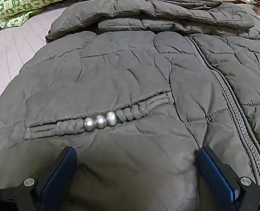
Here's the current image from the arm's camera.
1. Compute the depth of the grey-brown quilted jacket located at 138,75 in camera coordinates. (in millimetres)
153 mm.
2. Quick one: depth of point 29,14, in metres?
I'd say 0.493 m.
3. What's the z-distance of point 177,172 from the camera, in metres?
The depth is 0.092 m.
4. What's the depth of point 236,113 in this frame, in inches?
I'd estimate 4.5 in.
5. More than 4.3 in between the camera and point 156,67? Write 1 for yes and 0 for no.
1
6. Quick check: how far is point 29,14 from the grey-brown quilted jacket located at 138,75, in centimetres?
Roughly 65.5 cm in a straight line.
